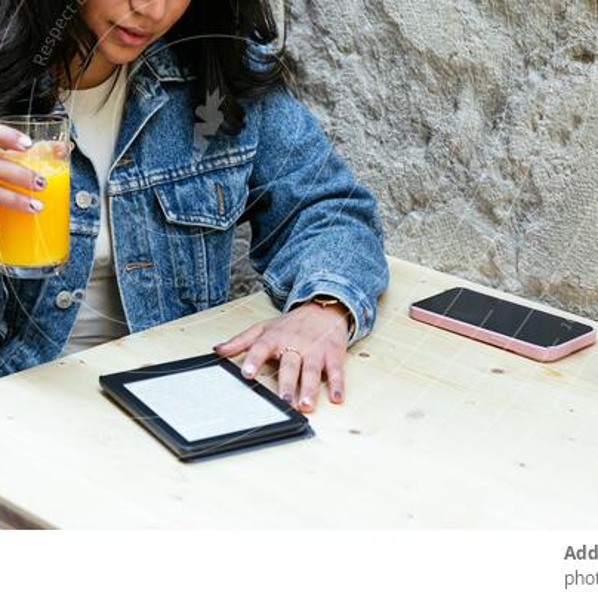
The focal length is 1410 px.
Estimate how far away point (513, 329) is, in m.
1.45
